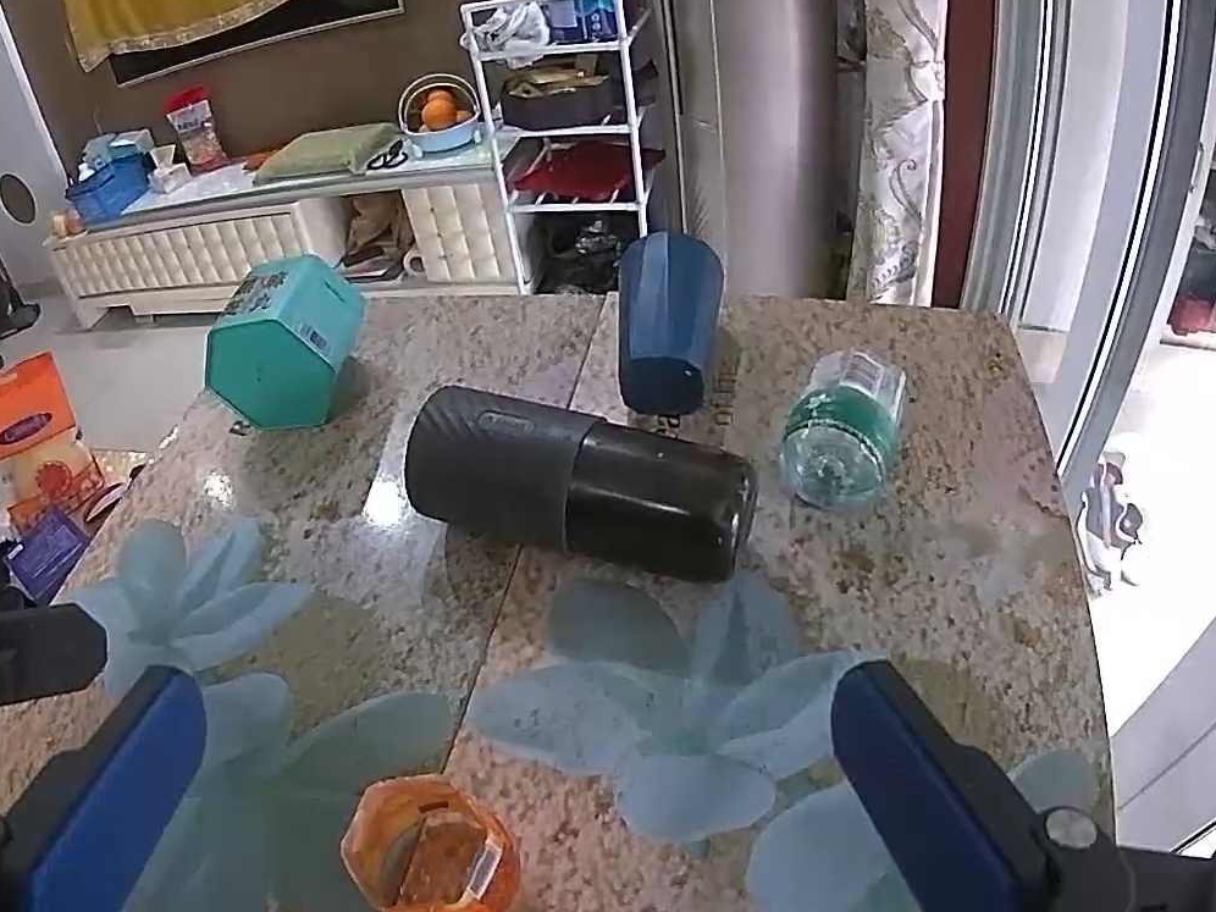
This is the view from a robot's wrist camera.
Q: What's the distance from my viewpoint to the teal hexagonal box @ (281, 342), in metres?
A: 0.488
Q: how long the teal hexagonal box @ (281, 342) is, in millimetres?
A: 135
